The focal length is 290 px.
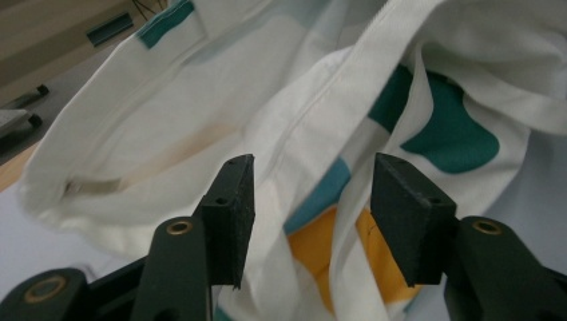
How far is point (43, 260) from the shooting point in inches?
10.25

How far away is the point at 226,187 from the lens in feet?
0.264

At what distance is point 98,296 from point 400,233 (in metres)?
0.074

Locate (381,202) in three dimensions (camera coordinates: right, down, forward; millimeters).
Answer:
(31, 13, 93)

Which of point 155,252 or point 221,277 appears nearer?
point 155,252

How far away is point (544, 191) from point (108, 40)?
1.549 m

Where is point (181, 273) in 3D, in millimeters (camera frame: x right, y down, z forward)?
(-18, 20, 51)

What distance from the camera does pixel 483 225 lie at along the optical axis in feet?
0.212

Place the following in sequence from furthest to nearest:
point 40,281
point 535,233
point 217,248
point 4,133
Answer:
point 4,133
point 535,233
point 217,248
point 40,281

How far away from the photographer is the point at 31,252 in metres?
0.268

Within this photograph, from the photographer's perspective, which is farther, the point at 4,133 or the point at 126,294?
the point at 4,133

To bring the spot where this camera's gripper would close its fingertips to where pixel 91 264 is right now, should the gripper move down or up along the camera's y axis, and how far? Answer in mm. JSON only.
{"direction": "down", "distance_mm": 82}

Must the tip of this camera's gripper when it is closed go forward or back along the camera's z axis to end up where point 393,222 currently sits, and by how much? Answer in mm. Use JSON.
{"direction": "back", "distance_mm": 29}

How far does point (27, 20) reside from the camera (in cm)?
106.2

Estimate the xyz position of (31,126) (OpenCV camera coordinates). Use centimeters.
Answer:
(-132.3, -18.0, 150.9)

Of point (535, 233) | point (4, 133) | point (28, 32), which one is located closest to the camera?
point (535, 233)

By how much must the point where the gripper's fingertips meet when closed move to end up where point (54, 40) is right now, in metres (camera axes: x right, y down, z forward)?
(-0.920, -0.483, 1.028)

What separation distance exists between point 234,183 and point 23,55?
4.773 feet

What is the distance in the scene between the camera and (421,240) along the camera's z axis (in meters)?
0.070

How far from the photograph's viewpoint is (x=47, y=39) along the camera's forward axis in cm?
112.3

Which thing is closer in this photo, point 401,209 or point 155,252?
point 155,252

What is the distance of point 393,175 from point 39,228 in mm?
346

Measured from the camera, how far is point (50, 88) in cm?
175.7

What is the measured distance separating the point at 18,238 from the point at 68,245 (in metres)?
0.062

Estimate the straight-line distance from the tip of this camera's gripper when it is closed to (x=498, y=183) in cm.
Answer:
17.8

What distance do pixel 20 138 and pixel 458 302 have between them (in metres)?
1.963

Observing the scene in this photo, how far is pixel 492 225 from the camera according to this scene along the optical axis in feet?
0.209
